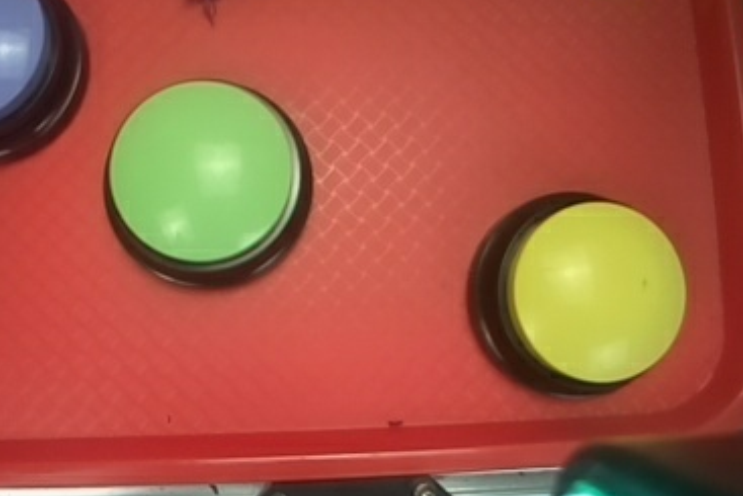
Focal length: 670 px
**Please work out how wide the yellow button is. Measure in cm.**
Probably around 6.9 cm.

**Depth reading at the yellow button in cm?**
That's 25.4 cm.

